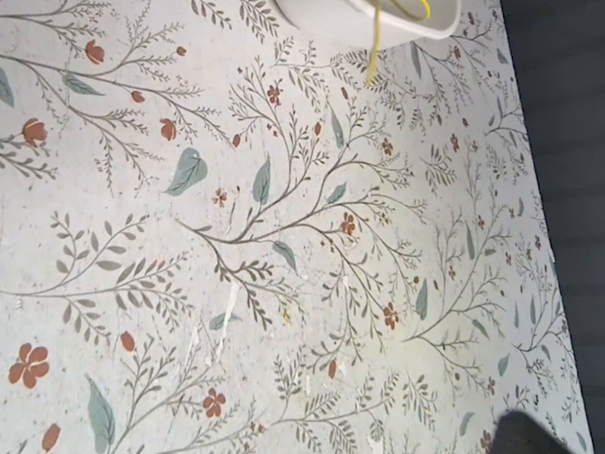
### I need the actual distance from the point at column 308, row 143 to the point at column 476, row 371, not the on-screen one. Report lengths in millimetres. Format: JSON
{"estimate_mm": 267}

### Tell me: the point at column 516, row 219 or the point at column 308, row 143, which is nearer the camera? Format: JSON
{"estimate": "point at column 308, row 143"}

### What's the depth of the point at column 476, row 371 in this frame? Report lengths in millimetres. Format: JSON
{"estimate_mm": 537}

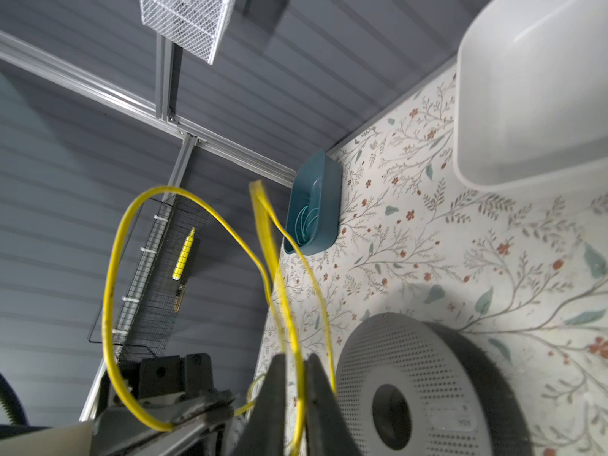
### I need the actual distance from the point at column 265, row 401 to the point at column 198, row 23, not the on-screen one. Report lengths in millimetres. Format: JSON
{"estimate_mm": 438}

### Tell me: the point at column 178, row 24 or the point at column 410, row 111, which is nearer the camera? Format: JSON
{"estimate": "point at column 178, row 24"}

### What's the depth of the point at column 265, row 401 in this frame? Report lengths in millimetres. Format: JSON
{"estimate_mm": 70}

